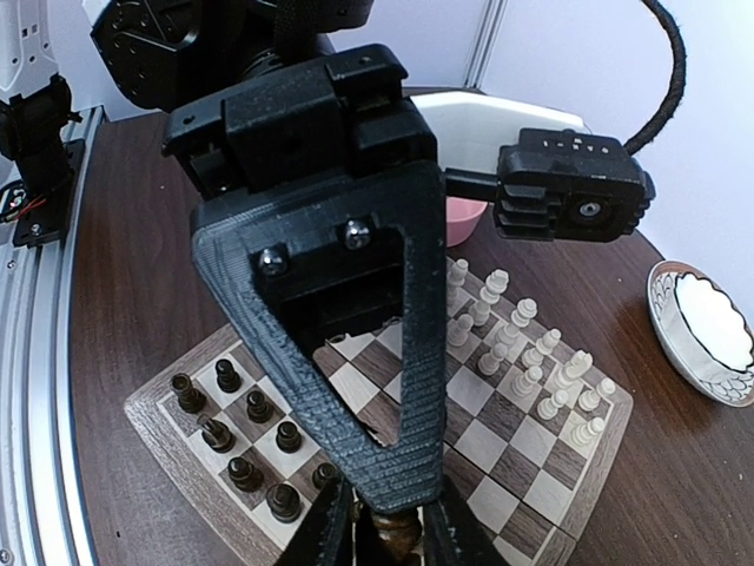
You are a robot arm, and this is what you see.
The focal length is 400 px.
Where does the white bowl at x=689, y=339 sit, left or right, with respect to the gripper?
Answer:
Right.
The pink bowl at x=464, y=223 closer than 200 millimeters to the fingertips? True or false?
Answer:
False.
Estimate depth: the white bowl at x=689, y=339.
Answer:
318 millimeters.
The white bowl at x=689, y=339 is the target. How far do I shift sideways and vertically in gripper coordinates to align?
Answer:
Right: 307 millimeters, down: 95 millimeters.
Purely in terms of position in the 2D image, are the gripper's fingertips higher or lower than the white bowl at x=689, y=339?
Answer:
Lower.
